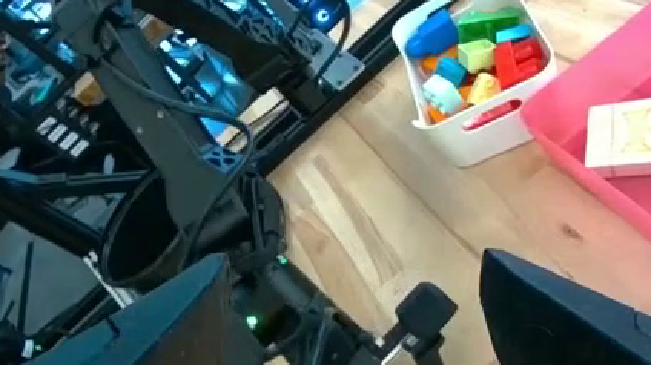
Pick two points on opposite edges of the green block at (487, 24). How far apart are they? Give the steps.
Actual size ≈ 6.1 cm
Opposite edges: (458, 28), (517, 22)
Size in the image = √((517 - 458)² + (28 - 22)²) = 59 px
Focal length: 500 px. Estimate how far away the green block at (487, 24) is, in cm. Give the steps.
Depth = focal length · actual size / size in the image = 500 · 6.1 / 59 = 51.7 cm
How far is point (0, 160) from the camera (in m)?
1.82
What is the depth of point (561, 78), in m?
0.43
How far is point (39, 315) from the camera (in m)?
2.80
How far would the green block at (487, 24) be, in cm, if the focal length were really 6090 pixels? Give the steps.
Depth = focal length · actual size / size in the image = 6090 · 6.1 / 59 = 629.6 cm
